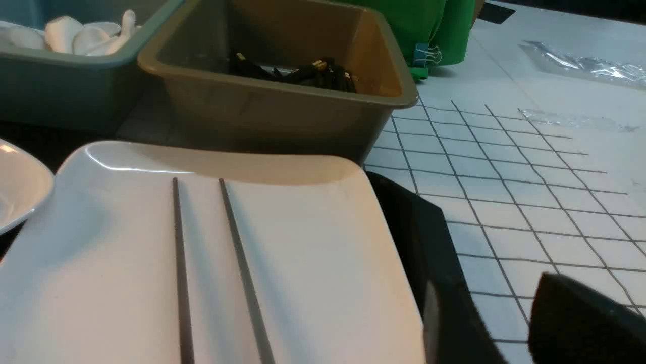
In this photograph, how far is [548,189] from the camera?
1.550 feet

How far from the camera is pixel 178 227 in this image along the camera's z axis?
32.9cm

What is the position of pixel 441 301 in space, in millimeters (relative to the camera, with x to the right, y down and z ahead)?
(23, 23, 96)

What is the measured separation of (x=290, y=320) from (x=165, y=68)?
0.211 meters

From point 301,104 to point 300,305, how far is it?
161 millimetres

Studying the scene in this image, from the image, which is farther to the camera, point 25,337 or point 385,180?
point 385,180

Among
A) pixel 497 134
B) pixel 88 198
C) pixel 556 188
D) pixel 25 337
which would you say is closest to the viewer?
pixel 25 337

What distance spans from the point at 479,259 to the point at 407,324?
0.370 ft

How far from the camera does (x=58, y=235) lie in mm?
305

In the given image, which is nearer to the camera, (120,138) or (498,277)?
(498,277)

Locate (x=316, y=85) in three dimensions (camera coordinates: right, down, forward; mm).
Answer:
(-20, -126, 550)

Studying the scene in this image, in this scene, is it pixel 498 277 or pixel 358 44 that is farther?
pixel 358 44

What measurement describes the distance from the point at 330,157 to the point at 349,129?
0.099 ft

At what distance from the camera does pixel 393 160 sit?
47.5 centimetres

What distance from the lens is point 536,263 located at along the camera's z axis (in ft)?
1.227

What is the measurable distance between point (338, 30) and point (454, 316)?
56.3cm

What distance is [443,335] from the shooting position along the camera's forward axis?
86 millimetres

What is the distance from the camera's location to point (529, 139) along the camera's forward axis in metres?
0.563

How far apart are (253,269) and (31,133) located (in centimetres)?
24.1

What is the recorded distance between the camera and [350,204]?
1.233 ft

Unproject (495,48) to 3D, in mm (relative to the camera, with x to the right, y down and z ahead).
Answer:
(308, -267, 866)

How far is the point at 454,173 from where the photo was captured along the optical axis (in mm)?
472

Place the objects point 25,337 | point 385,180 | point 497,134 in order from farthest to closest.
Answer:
point 497,134 > point 385,180 > point 25,337
